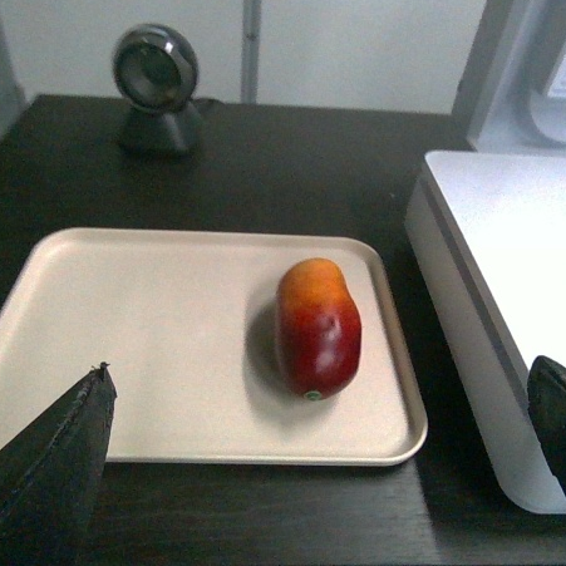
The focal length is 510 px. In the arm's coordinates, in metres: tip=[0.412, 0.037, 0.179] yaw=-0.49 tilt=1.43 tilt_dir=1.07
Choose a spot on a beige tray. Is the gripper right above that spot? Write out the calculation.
Beige tray: at (112, 341)
Where the gripper would land: below the image
Offset right in the image ≈ -0.113 m
Offset up in the image ≈ 0.196 m
Image right, in the arm's axes = (cos(yaw), sin(yaw)) = (cos(-0.49), sin(-0.49)) = (0.882, -0.471)
Image up, in the arm's axes = (-sin(yaw), cos(yaw)) = (0.471, 0.882)
Move = offset right × image right + offset up × image up = -0.113 × (0.882, -0.471) + 0.196 × (0.471, 0.882) = (-0.007, 0.226) m
New position = tip + move = (0.412, 0.037) + (-0.007, 0.226) = (0.405, 0.263) m
Length of the move = √((-0.007)² + 0.226²) = 0.226 m
Lined up (within 0.02 m)? 0.226 ≥ 0.02, so no
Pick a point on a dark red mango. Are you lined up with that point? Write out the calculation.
Dark red mango: at (318, 328)
Where the gripper would land: below the image
Offset right in the image ≈ 0.031 m
Offset up in the image ≈ 0.164 m
Image right, in the arm's axes = (cos(yaw), sin(yaw)) = (cos(-0.49), sin(-0.49)) = (0.882, -0.471)
Image up, in the arm's axes = (-sin(yaw), cos(yaw)) = (0.471, 0.882)
Move = offset right × image right + offset up × image up = 0.031 × (0.882, -0.471) + 0.164 × (0.471, 0.882) = (0.105, 0.130) m
New position = tip + move = (0.412, 0.037) + (0.105, 0.130) = (0.517, 0.167) m
Length of the move = √(0.105² + 0.130²) = 0.167 m
Lined up (within 0.02 m)? 0.167 ≥ 0.02, so no
